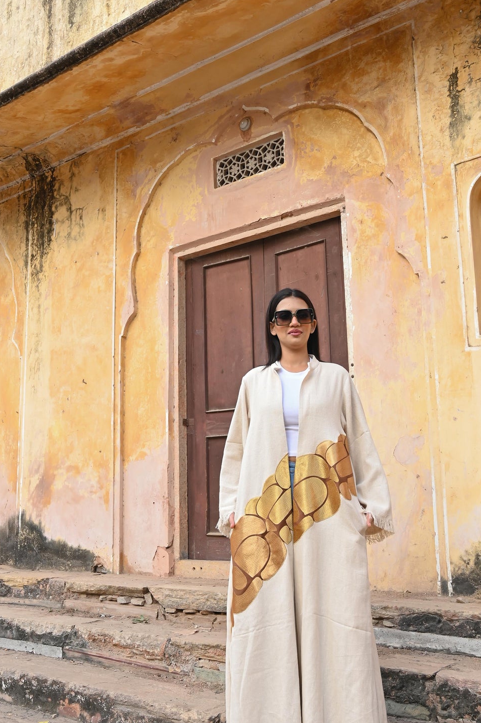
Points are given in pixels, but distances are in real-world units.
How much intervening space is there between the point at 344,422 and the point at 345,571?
522 millimetres

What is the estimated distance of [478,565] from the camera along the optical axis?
12.4 ft

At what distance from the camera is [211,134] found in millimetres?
5440

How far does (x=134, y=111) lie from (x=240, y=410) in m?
3.61

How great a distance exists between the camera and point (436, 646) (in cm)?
341

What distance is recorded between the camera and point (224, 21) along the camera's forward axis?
466 cm

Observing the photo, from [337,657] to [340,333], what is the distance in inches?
101

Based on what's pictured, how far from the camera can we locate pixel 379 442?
426cm

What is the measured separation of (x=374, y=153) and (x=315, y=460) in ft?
8.33

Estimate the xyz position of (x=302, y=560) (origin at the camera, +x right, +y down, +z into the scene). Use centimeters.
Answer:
(20, 63, 251)

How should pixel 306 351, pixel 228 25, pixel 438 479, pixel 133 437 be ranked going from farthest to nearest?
pixel 133 437, pixel 228 25, pixel 438 479, pixel 306 351

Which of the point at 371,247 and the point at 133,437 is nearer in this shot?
the point at 371,247

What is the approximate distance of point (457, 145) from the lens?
13.6ft

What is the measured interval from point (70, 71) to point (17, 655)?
3692mm

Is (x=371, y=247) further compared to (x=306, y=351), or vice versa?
(x=371, y=247)

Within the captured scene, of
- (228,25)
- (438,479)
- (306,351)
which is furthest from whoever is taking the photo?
(228,25)

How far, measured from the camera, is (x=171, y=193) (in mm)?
5673

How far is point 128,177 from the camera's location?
596 cm

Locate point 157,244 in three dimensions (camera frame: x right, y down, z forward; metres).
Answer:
(-0.61, -0.86, 5.71)

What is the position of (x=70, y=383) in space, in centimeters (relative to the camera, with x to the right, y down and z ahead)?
(-133, 17, 606)

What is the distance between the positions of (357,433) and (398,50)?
273cm

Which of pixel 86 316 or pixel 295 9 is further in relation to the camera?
pixel 86 316

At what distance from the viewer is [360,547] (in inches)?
98.6
